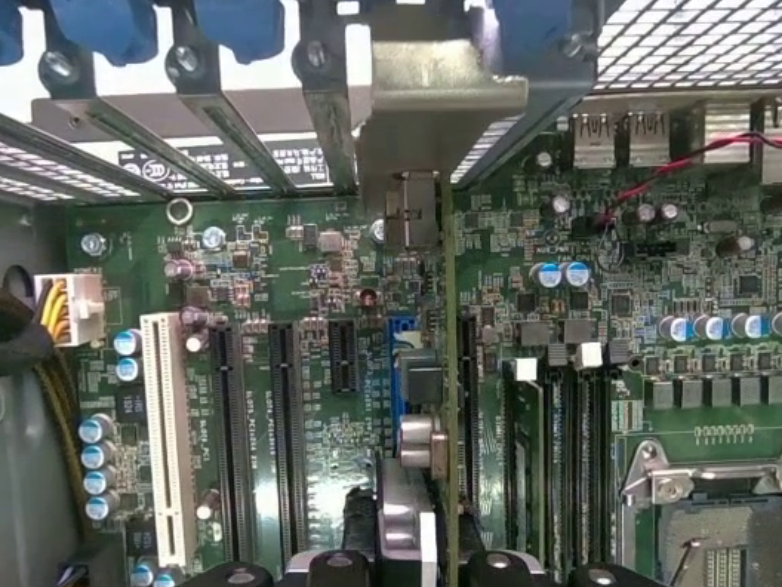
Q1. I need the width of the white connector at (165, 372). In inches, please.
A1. 0.5 in.

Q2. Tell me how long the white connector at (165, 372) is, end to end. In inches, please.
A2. 3.4 in.

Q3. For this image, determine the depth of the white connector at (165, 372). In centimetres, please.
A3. 19.2 cm.

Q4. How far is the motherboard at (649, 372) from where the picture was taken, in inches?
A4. 8.1 in.

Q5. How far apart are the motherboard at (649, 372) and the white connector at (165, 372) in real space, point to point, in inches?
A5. 6.6 in.

